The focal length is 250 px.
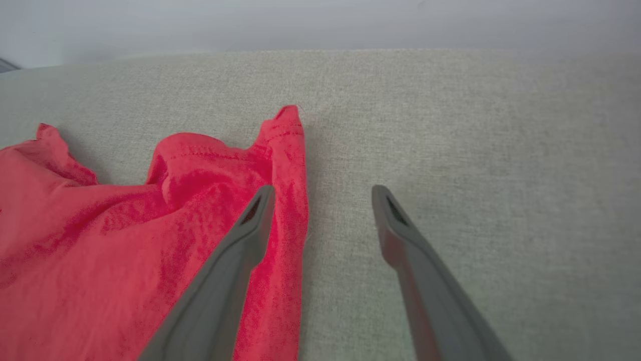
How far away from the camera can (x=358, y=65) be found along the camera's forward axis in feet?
0.69

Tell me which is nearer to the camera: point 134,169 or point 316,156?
point 316,156

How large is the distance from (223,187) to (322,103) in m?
0.10

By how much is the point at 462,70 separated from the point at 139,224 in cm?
26.5

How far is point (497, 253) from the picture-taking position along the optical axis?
0.14 meters

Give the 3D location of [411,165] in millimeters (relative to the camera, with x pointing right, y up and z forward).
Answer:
(62, 9, 164)

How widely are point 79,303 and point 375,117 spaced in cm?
23.7

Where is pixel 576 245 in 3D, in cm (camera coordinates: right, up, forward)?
(14.8, -3.9, 13.2)

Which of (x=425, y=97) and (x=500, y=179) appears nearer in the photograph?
(x=500, y=179)

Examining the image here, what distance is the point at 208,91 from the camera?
0.23 metres

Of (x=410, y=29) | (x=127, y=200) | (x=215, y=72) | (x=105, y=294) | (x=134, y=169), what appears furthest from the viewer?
(x=410, y=29)

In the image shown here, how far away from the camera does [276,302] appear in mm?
131

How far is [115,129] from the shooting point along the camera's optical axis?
22.3 centimetres

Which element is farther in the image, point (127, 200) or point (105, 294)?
point (127, 200)

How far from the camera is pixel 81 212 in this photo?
165 millimetres

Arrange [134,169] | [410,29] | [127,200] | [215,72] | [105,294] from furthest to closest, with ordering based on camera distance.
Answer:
[410,29]
[215,72]
[134,169]
[127,200]
[105,294]

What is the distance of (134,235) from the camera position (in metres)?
0.16

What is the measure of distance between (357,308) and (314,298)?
0.083 ft

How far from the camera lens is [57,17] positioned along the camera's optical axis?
0.39m

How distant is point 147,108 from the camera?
228mm

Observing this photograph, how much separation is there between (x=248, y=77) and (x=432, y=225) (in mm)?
197

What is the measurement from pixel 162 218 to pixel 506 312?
8.36 inches

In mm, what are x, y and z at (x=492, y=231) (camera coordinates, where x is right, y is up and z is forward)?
(102, -32, 141)
